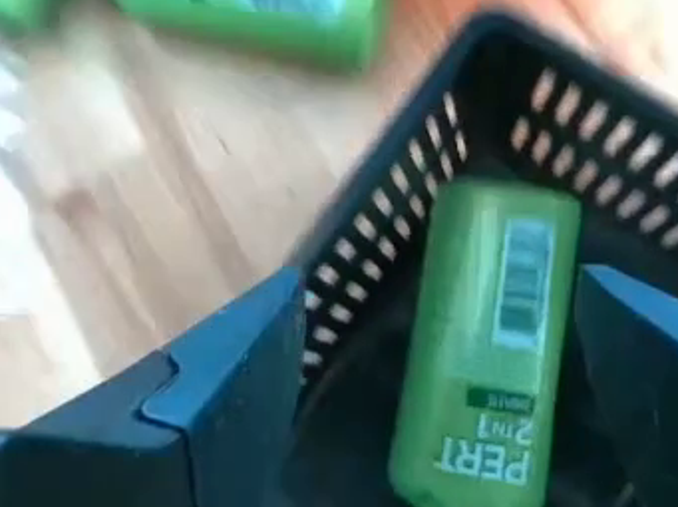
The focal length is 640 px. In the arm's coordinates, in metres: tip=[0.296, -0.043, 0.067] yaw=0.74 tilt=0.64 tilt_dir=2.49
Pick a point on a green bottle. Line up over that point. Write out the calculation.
Green bottle: at (482, 358)
Spot straight below the gripper: (460, 303)
Gap right in the picture ≈ 0.005 m
Gap up in the picture ≈ -0.013 m
Picture right, in the arm's axes = (cos(yaw), sin(yaw)) = (cos(0.74), sin(0.74)) = (0.738, 0.674)
Picture up, in the arm's axes = (-sin(yaw), cos(yaw)) = (-0.674, 0.738)
Move = gap right * picture right + gap up * picture up = 0.005 * (0.738, 0.674) + (-0.013) * (-0.674, 0.738) = (0.012, -0.006) m
Goal = tip + move = (0.296, -0.043) + (0.012, -0.006) = (0.308, -0.049) m
Length of the move = sqrt(0.012^2 + (-0.006)^2) = 0.013 m
Lined up already (within 0.02 m)? 0.013 < 0.02, so yes
